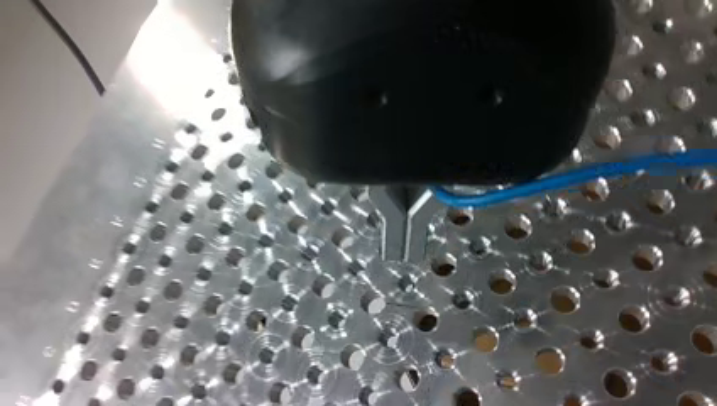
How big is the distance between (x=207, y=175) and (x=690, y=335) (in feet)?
0.61

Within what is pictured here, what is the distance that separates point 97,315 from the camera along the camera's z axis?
0.21 metres

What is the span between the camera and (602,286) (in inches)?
6.44

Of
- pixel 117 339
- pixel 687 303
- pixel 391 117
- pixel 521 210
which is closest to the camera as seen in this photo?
pixel 391 117

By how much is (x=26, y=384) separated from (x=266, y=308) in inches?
4.18

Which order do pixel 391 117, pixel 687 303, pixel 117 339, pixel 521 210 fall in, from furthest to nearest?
1. pixel 117 339
2. pixel 521 210
3. pixel 687 303
4. pixel 391 117

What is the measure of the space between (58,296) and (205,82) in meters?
0.12

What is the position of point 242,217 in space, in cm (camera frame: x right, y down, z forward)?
(-4.9, 0.1, 21.0)

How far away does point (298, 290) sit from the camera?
0.628 ft

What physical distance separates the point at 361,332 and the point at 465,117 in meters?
0.11

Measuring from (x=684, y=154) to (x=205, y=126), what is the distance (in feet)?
0.62

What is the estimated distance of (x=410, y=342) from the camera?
0.17m

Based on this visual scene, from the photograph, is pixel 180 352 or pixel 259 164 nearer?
pixel 180 352

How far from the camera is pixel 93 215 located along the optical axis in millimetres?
232

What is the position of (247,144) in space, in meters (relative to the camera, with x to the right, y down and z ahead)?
(-0.050, -0.030, 0.224)

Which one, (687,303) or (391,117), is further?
(687,303)

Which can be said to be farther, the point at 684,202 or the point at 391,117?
the point at 684,202

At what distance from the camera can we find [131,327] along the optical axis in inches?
8.04

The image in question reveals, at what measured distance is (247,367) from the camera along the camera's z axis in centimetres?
18.5

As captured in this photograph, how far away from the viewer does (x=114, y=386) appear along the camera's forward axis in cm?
19.6

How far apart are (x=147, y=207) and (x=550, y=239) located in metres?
0.17

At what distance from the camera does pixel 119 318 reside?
20.7 centimetres

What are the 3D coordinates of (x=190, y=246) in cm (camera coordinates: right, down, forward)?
(-7.1, 1.3, 21.1)
